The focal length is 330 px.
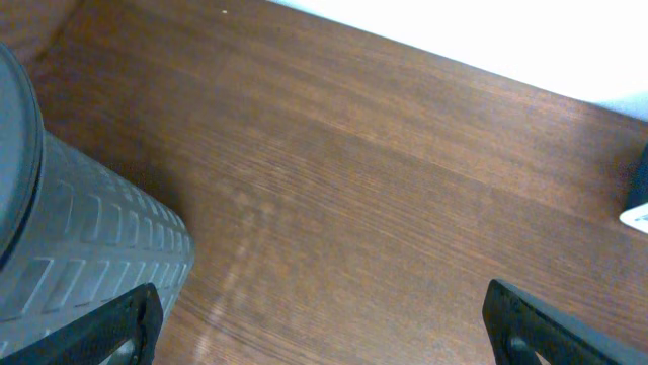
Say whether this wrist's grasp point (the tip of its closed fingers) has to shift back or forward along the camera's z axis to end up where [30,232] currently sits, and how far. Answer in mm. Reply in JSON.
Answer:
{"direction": "forward", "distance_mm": 45}

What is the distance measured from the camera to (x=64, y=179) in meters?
0.164

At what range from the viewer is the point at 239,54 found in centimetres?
45.2

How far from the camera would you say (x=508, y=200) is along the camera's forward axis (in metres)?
0.384

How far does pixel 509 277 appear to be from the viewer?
1.186 ft

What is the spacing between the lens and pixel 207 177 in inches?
15.95

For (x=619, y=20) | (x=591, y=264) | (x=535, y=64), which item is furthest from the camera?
(x=535, y=64)

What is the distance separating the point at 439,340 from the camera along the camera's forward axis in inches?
13.67

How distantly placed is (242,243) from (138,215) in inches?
6.35

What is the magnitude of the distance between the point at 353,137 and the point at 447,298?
0.215 metres

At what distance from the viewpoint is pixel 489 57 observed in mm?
416

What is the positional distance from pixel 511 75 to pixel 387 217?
251 mm

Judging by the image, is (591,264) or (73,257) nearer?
(73,257)

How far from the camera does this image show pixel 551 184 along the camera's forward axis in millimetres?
387

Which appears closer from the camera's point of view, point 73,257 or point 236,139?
point 73,257

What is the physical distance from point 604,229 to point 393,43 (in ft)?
1.121

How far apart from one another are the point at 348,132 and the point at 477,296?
239mm

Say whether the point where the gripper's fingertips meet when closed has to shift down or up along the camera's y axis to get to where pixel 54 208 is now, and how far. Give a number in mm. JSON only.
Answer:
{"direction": "up", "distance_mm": 22}

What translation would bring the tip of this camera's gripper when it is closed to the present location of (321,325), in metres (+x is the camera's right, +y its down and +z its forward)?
(-0.004, 0.120, 0.260)

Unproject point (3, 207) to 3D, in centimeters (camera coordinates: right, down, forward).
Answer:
(-11.8, 0.9, 12.0)

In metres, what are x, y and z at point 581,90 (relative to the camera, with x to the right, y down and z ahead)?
(0.317, -0.115, 0.403)

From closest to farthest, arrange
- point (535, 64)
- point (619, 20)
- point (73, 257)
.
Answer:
point (73, 257) < point (619, 20) < point (535, 64)

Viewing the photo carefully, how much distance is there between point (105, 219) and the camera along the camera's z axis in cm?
19.4

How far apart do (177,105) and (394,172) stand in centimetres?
29.5

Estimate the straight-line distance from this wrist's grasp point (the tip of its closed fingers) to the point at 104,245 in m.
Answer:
0.162

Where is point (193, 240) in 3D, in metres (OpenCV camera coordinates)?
(-0.155, 0.067, 0.385)

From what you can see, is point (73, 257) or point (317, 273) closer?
point (73, 257)
